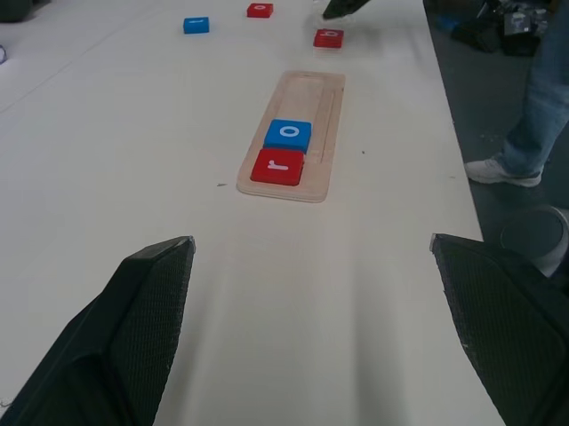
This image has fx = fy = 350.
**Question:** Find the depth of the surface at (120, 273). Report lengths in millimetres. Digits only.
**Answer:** 73

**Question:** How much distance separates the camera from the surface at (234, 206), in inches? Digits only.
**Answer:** 9.9

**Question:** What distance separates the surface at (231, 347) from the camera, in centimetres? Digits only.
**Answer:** 18.3

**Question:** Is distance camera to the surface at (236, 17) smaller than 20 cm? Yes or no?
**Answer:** No

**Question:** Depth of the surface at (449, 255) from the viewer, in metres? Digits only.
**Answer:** 0.094

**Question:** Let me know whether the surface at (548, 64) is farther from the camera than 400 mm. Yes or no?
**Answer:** Yes

